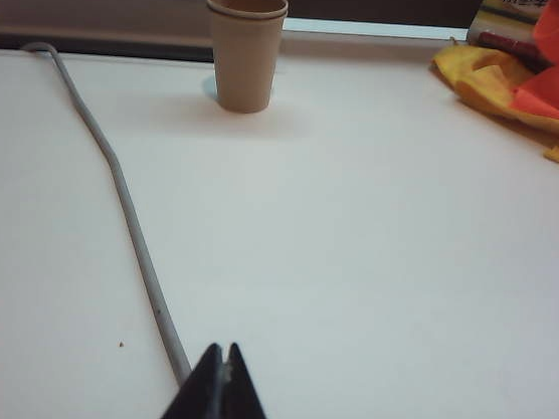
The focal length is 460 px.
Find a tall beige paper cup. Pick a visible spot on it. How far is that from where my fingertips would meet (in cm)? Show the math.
Where the fingertips would meet: at (224, 354), depth: about 9.6 cm
Tall beige paper cup: at (246, 49), depth: about 41.4 cm
Forward = object depth - fingertip depth = 41.4 - 9.6 = 31.8 cm
Right of the fingertips: about -0.9 cm
Down from the fingertips: about -15.2 cm
Total distance = sqrt(forward^2 + right^2 + down^2) = sqrt(31.8^2 + (-0.9)^2 + (-15.2)^2) = 35.3 cm
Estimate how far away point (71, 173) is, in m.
0.356
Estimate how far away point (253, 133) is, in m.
0.427
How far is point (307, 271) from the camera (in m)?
0.288
